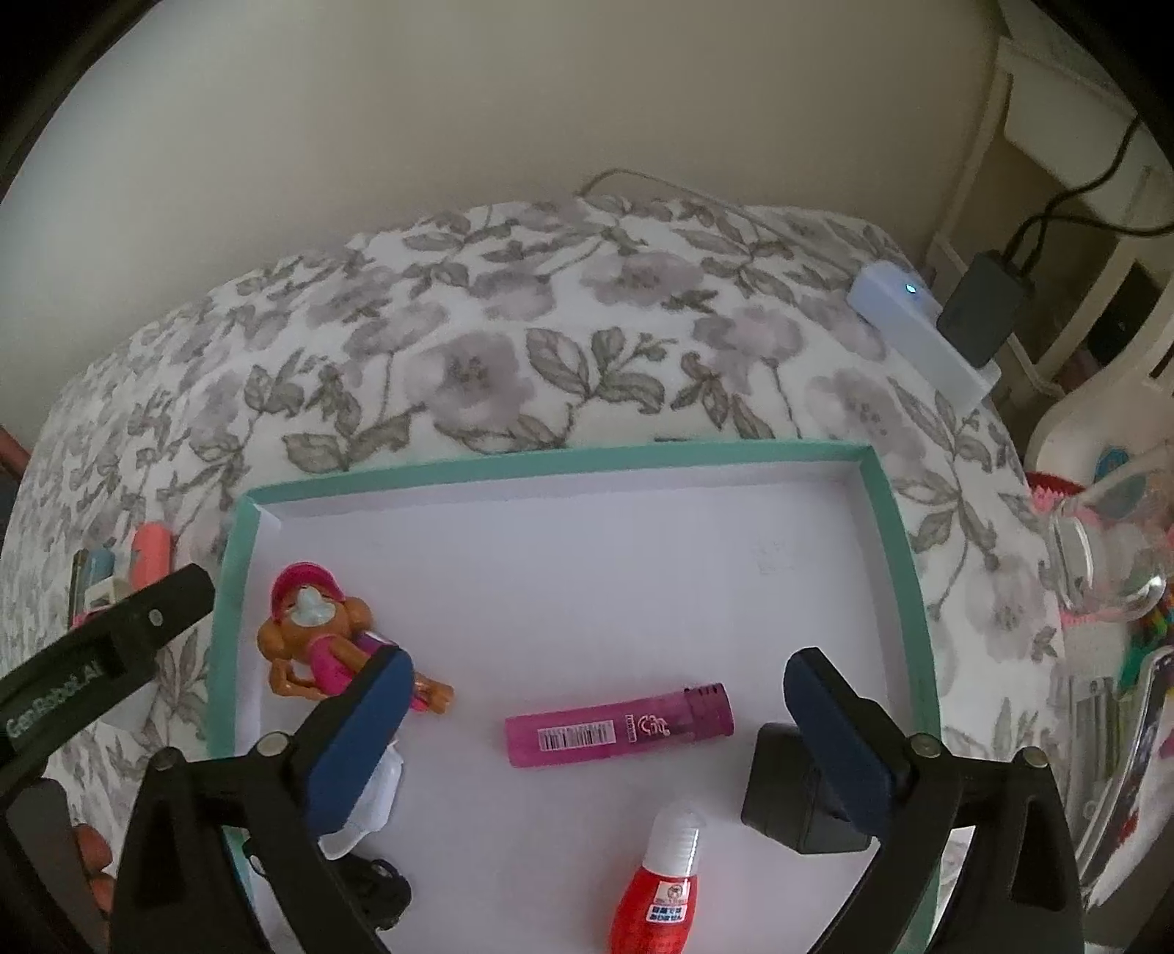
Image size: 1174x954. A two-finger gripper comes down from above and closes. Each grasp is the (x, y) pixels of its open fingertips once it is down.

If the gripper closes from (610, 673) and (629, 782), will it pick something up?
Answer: Yes

